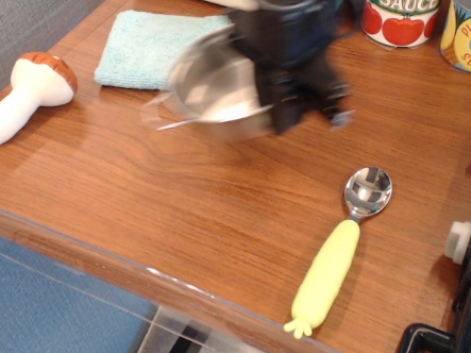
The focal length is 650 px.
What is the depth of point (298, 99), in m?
0.396
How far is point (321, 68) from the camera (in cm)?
37.9
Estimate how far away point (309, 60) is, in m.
0.384
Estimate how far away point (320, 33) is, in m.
0.381
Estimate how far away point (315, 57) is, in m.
0.385
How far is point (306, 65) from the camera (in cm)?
38.1
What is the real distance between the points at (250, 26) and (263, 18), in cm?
3.6
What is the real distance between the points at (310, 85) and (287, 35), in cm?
3.2
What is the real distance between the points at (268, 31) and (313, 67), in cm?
3.4
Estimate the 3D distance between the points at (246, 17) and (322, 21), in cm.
5.7
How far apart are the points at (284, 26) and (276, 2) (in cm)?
1.6
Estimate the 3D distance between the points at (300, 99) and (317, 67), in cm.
2.4
